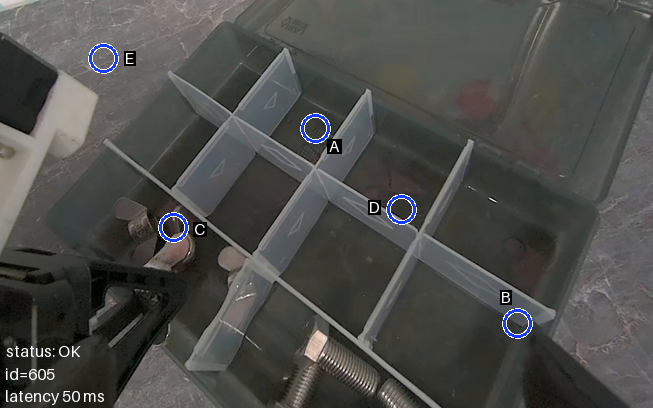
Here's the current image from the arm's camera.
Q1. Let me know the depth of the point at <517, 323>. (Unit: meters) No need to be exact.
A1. 0.27 m

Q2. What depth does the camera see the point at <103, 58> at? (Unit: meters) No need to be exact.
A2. 0.41 m

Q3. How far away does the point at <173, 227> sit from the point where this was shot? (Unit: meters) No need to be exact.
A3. 0.33 m

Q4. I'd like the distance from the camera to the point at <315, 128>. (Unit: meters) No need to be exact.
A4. 0.34 m

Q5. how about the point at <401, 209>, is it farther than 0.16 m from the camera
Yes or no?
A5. yes

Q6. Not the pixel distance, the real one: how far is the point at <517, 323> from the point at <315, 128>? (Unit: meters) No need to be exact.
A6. 0.19 m

